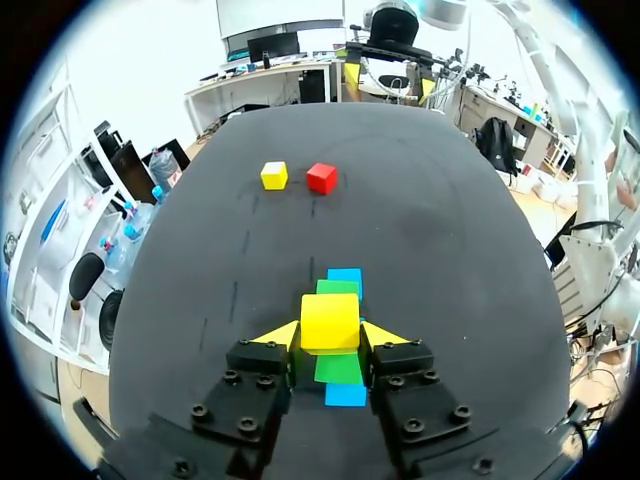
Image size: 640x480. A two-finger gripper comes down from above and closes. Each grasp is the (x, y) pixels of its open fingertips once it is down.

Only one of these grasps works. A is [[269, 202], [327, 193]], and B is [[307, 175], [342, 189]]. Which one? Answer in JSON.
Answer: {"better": "B", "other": "finger_hits_object"}

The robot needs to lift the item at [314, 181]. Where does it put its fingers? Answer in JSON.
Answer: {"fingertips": [[294, 188], [349, 179]]}

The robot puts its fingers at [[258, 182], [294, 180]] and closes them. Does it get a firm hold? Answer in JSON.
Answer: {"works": true}

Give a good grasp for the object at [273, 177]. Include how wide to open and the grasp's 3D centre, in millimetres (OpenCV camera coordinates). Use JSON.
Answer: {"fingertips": [[259, 181], [292, 179]], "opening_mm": 53, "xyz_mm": [-82, -97, 302]}

